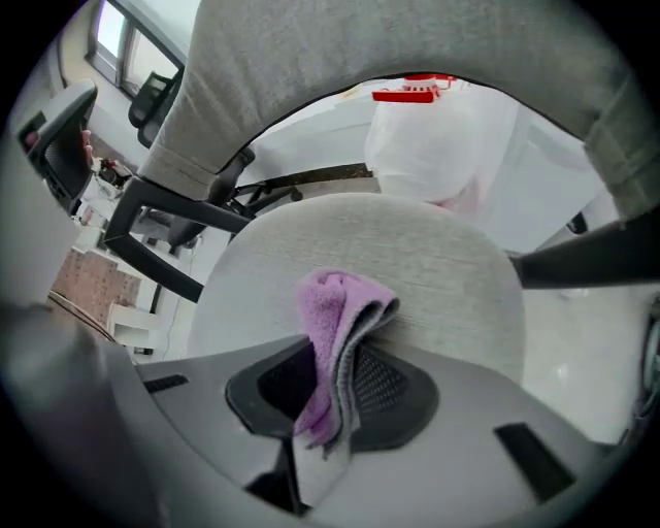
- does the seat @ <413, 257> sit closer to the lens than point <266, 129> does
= yes
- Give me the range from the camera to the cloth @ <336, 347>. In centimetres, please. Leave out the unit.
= 8.9
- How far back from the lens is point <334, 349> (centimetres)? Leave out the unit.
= 9.0
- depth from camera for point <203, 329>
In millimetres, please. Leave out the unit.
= 185
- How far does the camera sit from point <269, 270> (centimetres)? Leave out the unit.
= 17.9
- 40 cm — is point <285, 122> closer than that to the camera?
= no
